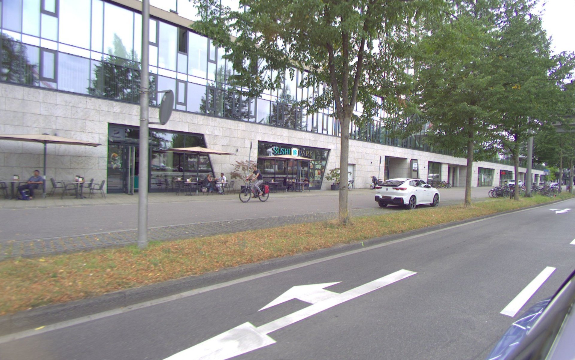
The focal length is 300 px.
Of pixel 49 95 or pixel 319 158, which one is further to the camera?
pixel 319 158

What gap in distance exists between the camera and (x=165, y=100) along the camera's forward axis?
207 inches

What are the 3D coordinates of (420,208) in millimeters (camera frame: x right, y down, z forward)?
(6527, 1449, 14204)

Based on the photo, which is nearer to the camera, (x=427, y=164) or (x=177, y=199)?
(x=177, y=199)

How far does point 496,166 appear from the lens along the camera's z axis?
6005cm

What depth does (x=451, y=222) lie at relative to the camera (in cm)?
975

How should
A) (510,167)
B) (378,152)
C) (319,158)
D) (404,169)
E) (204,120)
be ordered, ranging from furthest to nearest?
1. (510,167)
2. (404,169)
3. (378,152)
4. (319,158)
5. (204,120)

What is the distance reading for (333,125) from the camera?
91.4ft

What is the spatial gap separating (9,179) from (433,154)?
4374cm

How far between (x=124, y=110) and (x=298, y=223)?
13107 mm

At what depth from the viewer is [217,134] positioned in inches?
792

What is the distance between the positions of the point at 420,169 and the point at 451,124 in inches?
1054

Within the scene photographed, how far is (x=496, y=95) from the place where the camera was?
1207 cm

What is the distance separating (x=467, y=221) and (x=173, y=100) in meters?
10.5

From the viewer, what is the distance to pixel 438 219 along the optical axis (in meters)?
9.80

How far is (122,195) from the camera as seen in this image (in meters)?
15.4

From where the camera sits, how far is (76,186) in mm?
15020

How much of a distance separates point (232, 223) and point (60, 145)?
11.3 meters

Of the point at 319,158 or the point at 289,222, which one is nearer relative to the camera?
the point at 289,222

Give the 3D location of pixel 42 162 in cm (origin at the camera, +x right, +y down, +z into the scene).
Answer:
(-1155, -66, 1422)

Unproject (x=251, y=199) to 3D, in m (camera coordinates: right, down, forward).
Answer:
(-1.67, 1.12, 15.29)

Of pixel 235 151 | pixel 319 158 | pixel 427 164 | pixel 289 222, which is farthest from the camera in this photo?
pixel 427 164

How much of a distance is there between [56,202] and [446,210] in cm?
1640
